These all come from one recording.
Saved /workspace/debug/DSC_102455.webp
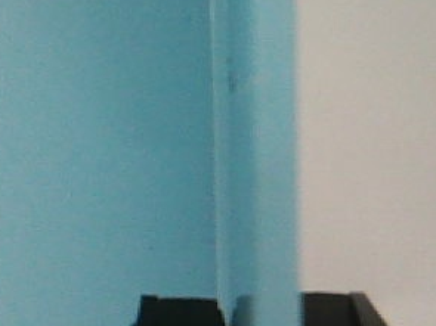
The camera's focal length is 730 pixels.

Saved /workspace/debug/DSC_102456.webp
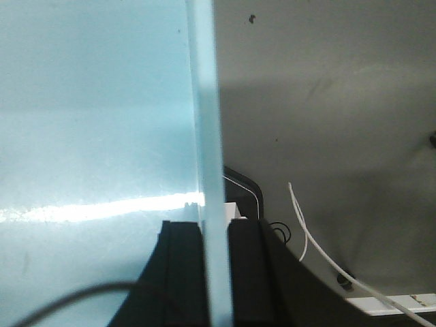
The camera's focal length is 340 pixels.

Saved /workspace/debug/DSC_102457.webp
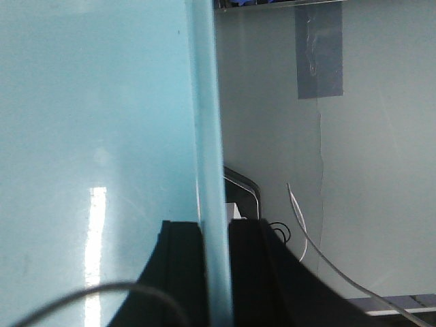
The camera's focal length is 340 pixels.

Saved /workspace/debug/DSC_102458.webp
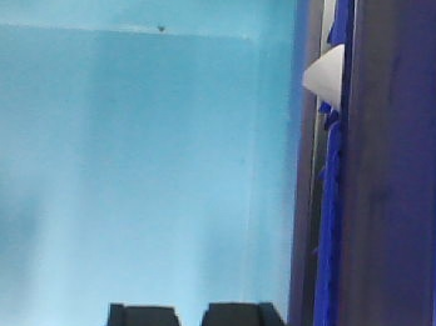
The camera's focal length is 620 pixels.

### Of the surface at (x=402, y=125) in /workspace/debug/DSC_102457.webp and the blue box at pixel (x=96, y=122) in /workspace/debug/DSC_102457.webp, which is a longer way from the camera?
The surface at (x=402, y=125) in /workspace/debug/DSC_102457.webp.

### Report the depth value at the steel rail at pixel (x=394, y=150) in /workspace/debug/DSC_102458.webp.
~25.1 cm.

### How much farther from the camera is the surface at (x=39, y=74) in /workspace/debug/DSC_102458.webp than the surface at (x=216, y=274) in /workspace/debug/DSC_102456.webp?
18.2 cm.

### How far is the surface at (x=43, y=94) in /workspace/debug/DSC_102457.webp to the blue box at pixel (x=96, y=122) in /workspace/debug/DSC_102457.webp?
~2.8 cm.

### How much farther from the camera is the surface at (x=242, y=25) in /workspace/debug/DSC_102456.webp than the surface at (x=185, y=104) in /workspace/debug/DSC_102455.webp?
83.3 cm.

